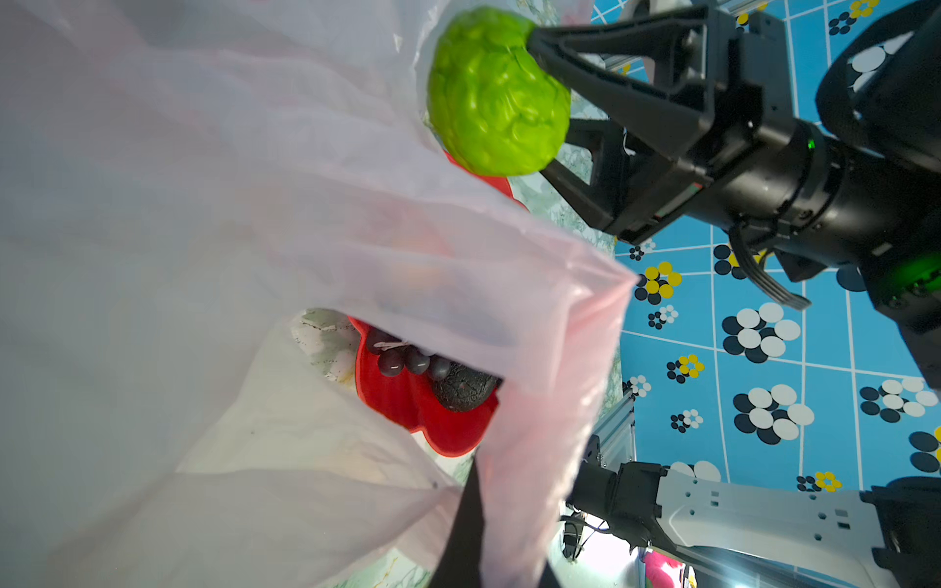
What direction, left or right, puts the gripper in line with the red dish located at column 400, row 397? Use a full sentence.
Relative to the gripper, the red dish located at column 400, row 397 is on the left.
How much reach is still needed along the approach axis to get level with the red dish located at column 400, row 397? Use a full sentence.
Looking down the gripper's axis, the fingertips are behind the red dish located at column 400, row 397 by 130 mm.
